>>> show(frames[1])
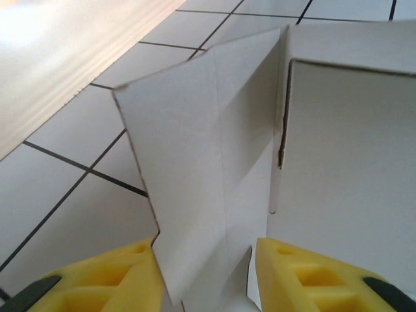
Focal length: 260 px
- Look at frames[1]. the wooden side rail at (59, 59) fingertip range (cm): 28
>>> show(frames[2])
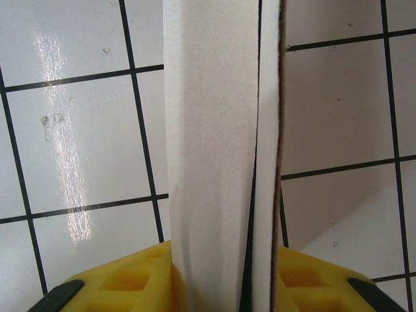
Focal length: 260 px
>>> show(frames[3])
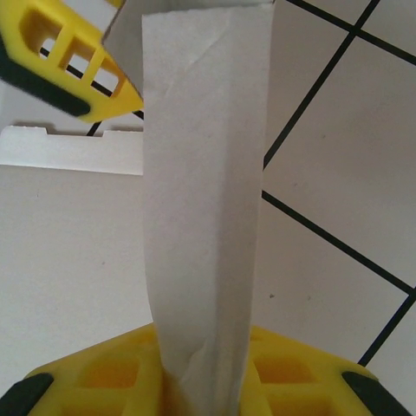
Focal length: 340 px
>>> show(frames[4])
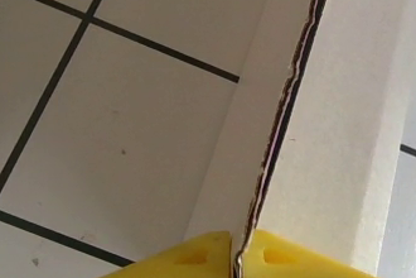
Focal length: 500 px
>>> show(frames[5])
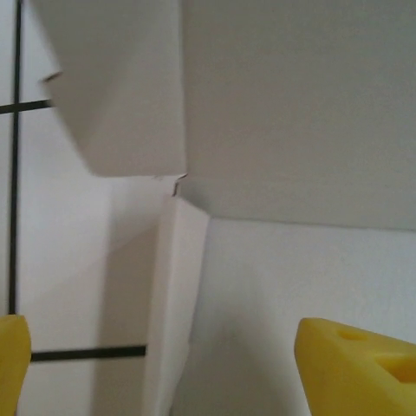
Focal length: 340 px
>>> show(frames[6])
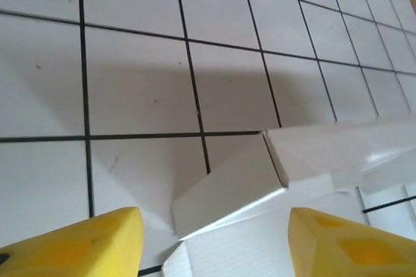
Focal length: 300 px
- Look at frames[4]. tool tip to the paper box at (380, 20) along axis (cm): 4
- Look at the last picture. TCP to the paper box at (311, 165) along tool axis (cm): 5
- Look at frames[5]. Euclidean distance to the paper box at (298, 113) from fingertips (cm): 6
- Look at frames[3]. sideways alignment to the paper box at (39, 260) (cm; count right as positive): -10
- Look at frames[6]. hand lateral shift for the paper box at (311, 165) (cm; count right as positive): 5
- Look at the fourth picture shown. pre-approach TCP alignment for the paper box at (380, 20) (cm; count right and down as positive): 3, -3
